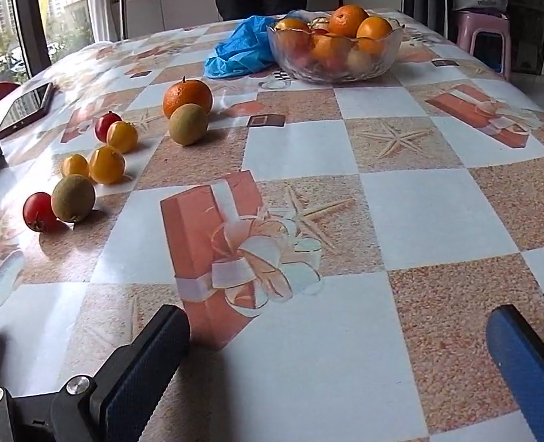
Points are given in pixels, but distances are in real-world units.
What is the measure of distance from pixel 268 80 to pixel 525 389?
30.5 centimetres

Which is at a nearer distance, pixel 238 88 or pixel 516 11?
pixel 238 88

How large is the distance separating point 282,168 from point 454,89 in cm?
17.7

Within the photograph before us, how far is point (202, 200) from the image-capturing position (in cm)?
17.8

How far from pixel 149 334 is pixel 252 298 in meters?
0.04

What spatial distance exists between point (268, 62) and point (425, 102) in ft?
0.55

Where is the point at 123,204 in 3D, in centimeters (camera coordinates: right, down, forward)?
(-8.3, -0.8, 18.4)

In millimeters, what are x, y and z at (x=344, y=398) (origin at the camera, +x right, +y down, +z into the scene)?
(20, 54, 95)

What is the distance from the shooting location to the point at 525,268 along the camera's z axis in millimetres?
116

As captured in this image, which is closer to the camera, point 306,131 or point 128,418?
point 128,418

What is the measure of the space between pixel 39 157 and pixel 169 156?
145 mm

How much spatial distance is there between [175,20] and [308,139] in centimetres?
164.6

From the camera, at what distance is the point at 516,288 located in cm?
11.1

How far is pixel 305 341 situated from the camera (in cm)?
11.2

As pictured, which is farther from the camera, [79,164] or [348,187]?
[79,164]

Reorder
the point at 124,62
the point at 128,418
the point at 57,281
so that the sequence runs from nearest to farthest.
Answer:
the point at 128,418
the point at 57,281
the point at 124,62

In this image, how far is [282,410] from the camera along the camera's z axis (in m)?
0.10

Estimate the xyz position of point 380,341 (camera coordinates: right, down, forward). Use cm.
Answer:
(3.5, 4.0, 10.8)

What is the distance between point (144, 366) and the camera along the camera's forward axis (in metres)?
0.08

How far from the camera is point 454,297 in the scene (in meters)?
0.12

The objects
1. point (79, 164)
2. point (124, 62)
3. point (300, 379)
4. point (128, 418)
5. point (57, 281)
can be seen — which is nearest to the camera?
point (128, 418)

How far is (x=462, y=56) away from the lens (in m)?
0.32

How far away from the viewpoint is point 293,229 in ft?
0.51
